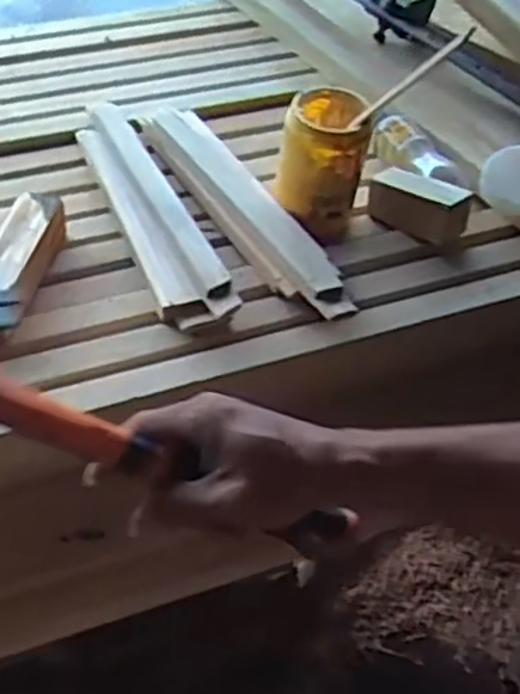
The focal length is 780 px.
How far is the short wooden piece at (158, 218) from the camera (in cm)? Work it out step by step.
Opposite edges: (104, 103), (208, 324)
True size ≈ 28.1 cm
Size in pixels = √((208 − 104)² + (324 − 103)²) = 244 px
Distance from the camera = focal length × true size / size in pixels = 780 × 28.1 / 244 = 89.8 cm
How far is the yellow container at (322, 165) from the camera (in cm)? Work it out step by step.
Opposite edges: (348, 90), (312, 236)
True size ≈ 16.8 cm
Size in pixels = √((348 − 312)² + (236 − 90)²) = 150 px
Distance from the camera = focal length × true size / size in pixels = 780 × 16.8 / 150 = 87.4 cm
